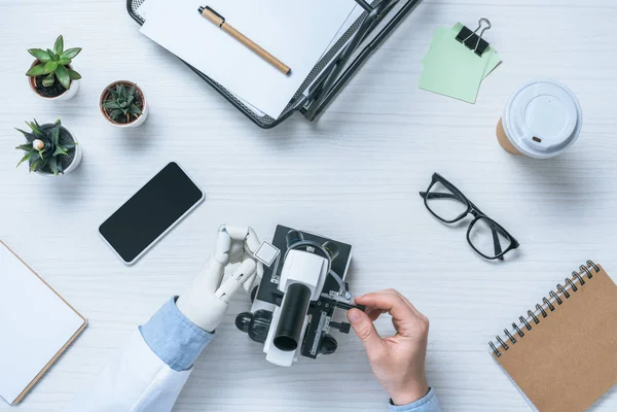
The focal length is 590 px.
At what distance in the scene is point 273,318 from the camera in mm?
852

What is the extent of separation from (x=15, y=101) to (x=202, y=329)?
1.67ft

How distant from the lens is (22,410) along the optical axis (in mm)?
953

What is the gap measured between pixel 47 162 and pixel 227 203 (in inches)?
11.5

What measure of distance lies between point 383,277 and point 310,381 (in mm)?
208

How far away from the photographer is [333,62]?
2.97 ft

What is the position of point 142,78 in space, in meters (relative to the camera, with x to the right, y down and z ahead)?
(-0.28, -0.22, 1.00)

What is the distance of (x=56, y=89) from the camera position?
3.18 feet

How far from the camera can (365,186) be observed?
99cm

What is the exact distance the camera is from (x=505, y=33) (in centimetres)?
101

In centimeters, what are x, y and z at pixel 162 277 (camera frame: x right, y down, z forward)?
(-24, 12, 97)

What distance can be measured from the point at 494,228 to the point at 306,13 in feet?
1.52

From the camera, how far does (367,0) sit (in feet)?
3.06

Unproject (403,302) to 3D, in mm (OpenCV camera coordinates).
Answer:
(145, 147, 896)

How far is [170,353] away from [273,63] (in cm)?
47

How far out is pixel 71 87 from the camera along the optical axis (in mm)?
962

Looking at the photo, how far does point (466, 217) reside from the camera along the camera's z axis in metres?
0.98

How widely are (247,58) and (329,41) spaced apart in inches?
5.3
